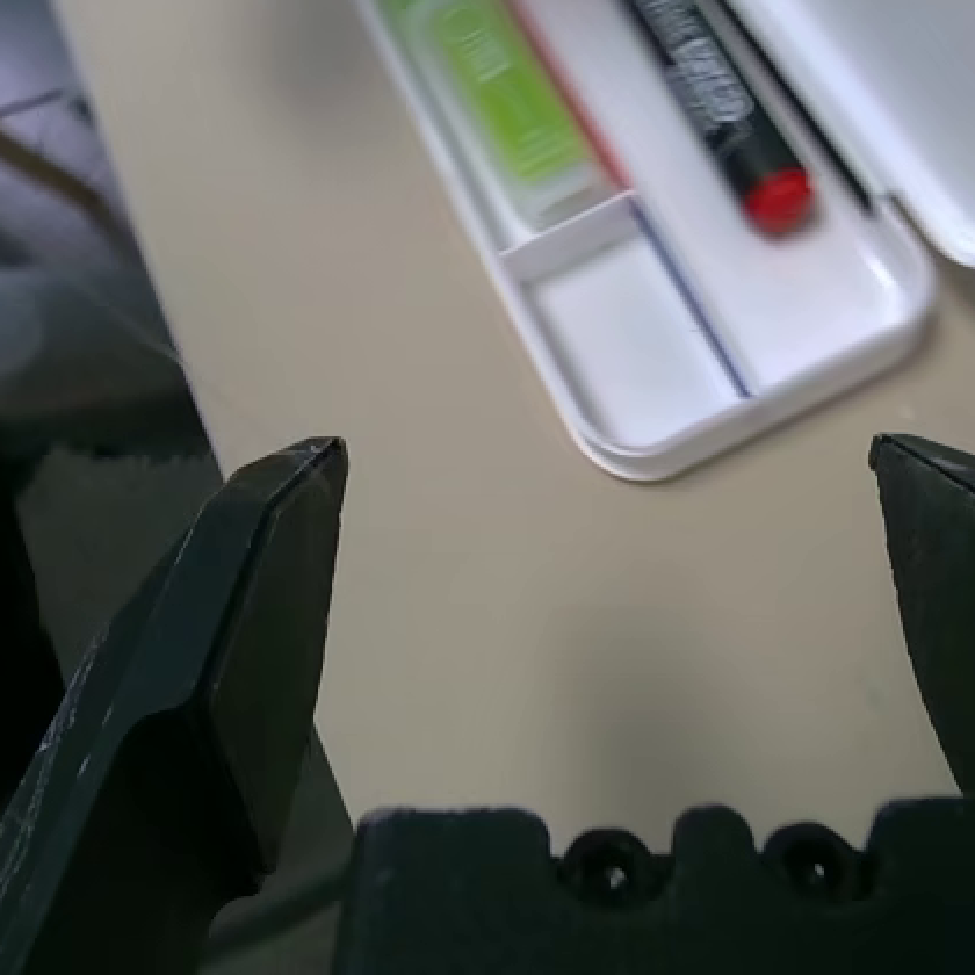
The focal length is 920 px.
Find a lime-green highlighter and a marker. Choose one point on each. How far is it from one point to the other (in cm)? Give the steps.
Lime-green highlighter: pixel (511, 117), depth ≈ 23.2 cm
Marker: pixel (769, 179), depth ≈ 20.9 cm
Offset in the image plane ≈ 6.4 cm
Depth offset = 23.2 - 20.9 = 2.3 cm
Distance = √(offset in the image plane² + depth offset²) = √(6.4² + 2.3²) = 6.8 cm
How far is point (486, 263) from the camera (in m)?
0.240
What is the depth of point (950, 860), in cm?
6.1
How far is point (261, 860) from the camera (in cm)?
8.6
